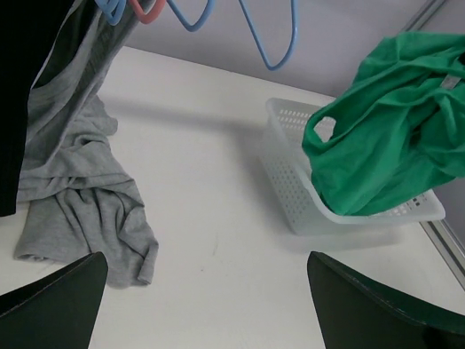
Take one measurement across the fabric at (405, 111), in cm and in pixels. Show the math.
True size ≈ 21.1 cm
Endpoints: (382, 42), (431, 187)
Size in the image = sqrt((431 - 382)^2 + (187 - 42)^2) = 153 px
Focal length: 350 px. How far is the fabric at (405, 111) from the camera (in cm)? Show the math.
Depth = focal length * true size / size in the image = 350 * 21.1 / 153 = 48.3 cm
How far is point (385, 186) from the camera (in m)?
0.502
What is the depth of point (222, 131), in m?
0.677
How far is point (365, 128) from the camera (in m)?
0.459
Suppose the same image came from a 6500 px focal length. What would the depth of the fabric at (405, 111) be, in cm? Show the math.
Depth = focal length * true size / size in the image = 6500 * 21.1 / 153 = 896.4 cm
